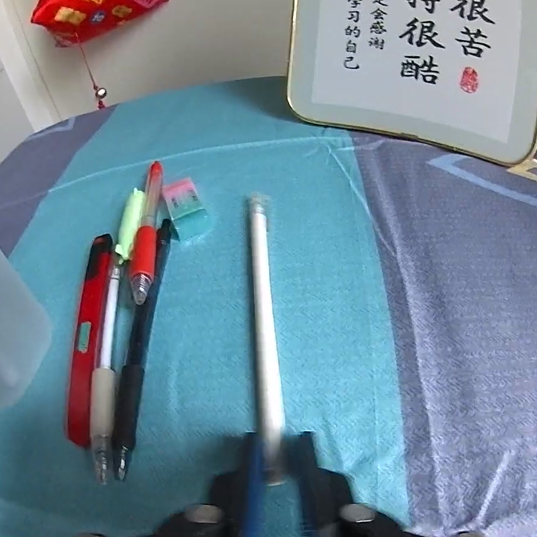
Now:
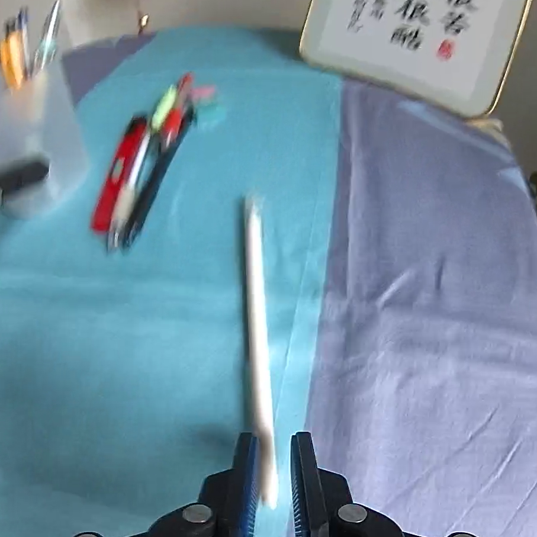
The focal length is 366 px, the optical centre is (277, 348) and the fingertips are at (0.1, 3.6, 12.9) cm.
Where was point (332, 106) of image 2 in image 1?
[352, 184]
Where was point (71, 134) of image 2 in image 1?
[14, 294]
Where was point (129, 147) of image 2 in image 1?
[94, 299]
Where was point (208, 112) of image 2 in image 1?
[191, 223]
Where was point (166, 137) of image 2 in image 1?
[140, 273]
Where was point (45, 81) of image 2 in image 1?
out of view
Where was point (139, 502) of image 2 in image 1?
out of view
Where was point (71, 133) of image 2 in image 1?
[13, 293]
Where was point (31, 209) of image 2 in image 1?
out of view
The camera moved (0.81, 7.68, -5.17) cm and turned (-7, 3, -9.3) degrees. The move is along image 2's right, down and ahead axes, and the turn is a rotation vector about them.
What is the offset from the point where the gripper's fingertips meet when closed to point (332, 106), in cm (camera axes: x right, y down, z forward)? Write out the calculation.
Match in image 1: (352, 184)
Lens distortion: too large to triangulate
Estimated depth: about 24.1 cm
Right of the camera: about 4.4 cm
Down from the camera: about -19.1 cm
From the fingertips = (right, down, depth) - fingertips = (4.4, -19.1, 24.1) - (0.1, 3.6, 12.9) = (4.3, -22.7, 11.2) cm
Between the fingers? no
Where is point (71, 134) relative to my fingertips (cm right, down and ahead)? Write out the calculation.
Match in image 1: (14, 294)
Lens distortion: too large to triangulate
Estimated depth: about 17.6 cm
Right of the camera: about -13.1 cm
Down from the camera: about -13.6 cm
From the fingertips = (right, down, depth) - fingertips = (-13.1, -13.6, 17.6) - (0.1, 3.6, 12.9) = (-13.2, -17.2, 4.7) cm
Between the fingers? no
